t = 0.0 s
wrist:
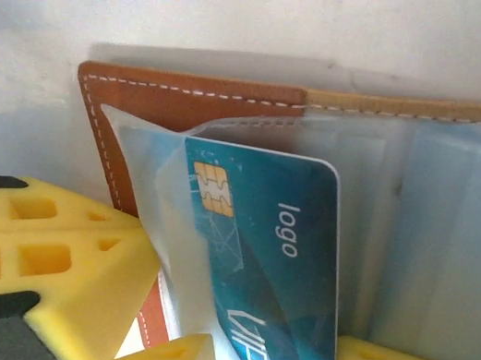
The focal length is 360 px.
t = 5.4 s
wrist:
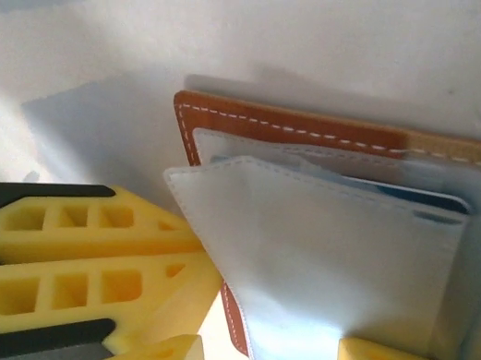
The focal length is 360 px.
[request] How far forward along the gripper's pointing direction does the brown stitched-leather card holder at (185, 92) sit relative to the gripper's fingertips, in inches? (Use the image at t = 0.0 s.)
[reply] 0.4
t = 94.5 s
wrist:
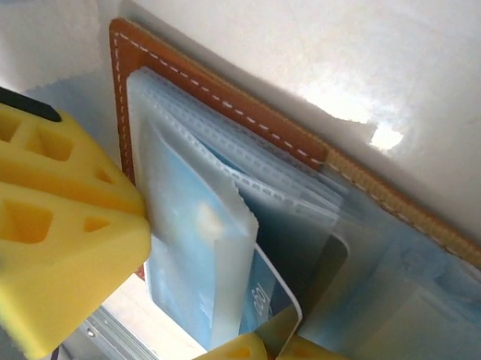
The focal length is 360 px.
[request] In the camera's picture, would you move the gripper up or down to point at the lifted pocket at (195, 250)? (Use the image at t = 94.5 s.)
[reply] up
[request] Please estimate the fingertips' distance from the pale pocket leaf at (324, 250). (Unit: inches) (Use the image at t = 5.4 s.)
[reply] 1.3
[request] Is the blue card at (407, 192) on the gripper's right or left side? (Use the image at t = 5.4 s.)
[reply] right
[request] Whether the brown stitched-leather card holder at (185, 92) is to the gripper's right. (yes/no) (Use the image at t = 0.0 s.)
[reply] No
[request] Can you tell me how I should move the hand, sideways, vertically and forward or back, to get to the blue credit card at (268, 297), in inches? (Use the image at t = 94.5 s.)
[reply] 0.0 left, 0.9 up, 0.3 back
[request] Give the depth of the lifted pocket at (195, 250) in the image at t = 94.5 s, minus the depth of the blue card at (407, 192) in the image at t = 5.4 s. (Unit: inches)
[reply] 1.1
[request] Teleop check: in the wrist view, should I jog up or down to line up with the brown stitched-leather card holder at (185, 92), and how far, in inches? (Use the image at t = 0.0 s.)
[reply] 2.5 up
